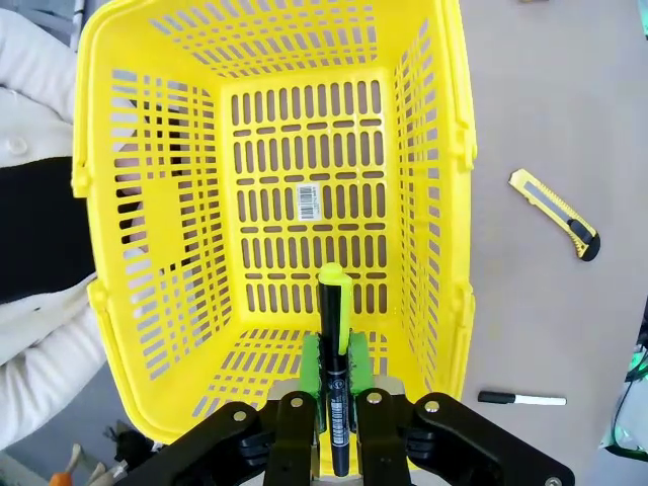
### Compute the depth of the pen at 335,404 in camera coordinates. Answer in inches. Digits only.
5.4

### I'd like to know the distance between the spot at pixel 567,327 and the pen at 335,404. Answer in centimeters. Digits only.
37.7

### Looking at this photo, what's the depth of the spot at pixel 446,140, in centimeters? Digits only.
18.8

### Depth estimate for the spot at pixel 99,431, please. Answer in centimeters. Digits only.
183.9

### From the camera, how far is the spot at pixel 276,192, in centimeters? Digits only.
38.9

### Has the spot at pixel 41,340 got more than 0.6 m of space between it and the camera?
nope

